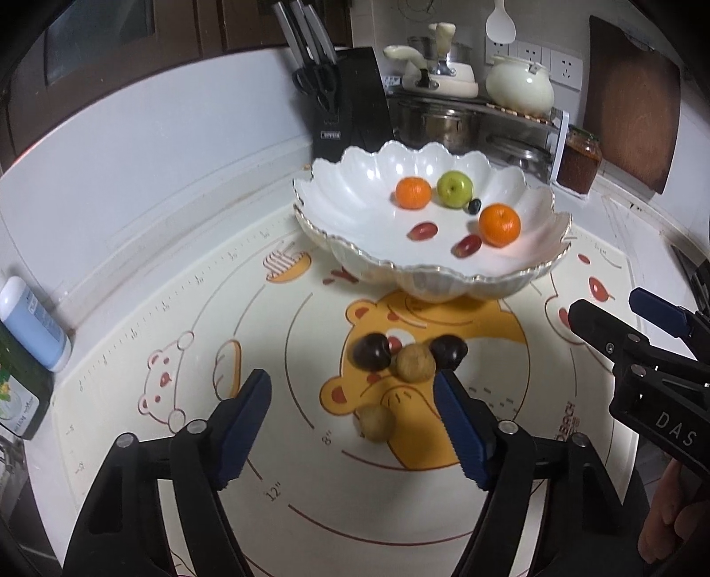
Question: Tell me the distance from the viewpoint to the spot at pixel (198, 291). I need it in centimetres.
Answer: 25.7 centimetres

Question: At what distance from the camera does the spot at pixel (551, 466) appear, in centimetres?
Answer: 5.6 centimetres

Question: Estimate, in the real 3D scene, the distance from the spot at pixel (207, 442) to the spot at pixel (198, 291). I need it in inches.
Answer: 9.2 inches

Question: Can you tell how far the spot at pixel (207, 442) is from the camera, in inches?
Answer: 2.6 inches

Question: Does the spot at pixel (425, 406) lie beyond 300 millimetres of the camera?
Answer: no

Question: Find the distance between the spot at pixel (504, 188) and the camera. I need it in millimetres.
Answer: 293 millimetres

